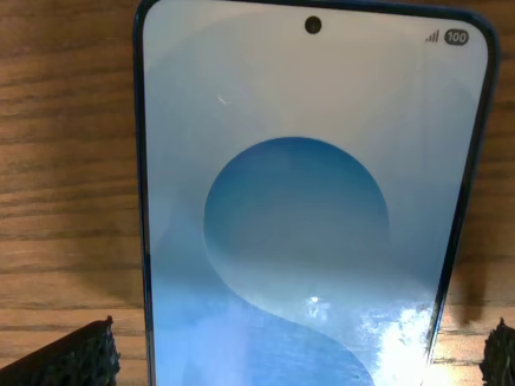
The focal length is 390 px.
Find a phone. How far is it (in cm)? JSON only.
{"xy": [313, 100], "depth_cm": 8.1}
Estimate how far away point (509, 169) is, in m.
0.091
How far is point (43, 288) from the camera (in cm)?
10.9
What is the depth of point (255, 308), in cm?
9.7
